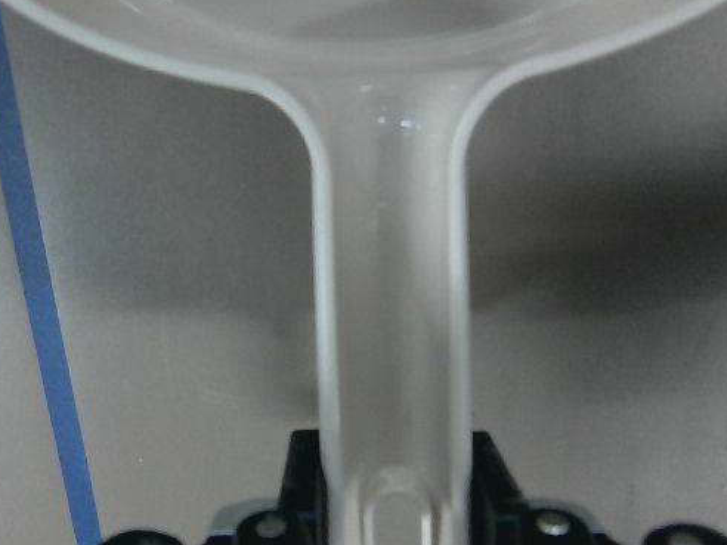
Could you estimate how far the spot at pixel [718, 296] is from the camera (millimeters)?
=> 212 mm.
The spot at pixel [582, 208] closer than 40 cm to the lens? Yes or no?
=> Yes.
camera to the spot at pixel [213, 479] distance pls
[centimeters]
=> 23.3 cm.
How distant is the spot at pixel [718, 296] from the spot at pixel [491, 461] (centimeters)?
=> 11.3 cm.
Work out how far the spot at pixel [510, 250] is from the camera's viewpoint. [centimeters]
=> 21.0 cm.
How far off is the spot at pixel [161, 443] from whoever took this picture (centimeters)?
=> 23.0 cm.
